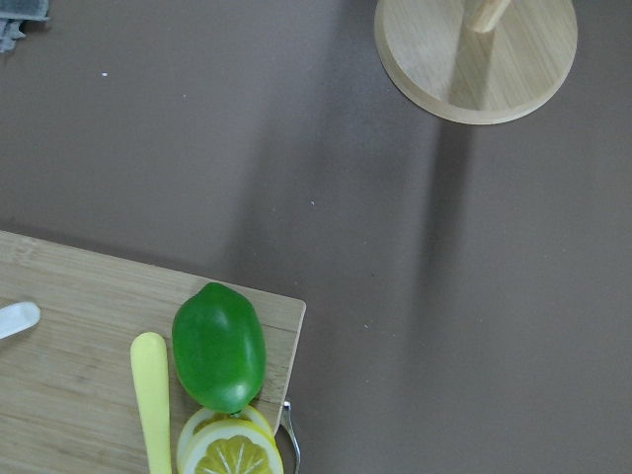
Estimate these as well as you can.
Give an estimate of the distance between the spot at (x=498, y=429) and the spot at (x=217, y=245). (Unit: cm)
22

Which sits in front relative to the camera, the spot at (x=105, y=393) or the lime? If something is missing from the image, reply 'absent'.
lime

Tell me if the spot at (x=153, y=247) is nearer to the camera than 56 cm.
yes

